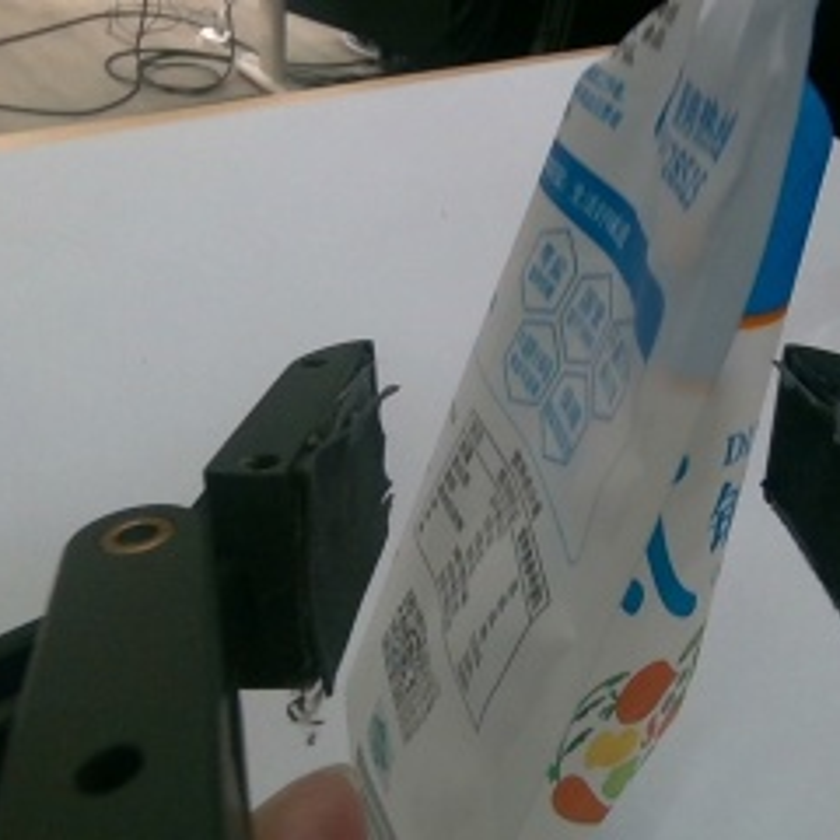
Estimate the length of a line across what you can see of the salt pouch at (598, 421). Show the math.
Actual span ≈ 4.1 cm
Opposite edges: (467, 373), (743, 475)
Apparent span = √((743 - 467)² + (475 - 373)²) = 294 px
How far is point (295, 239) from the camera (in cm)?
33.2
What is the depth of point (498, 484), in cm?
11.2
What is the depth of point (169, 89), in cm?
176.0
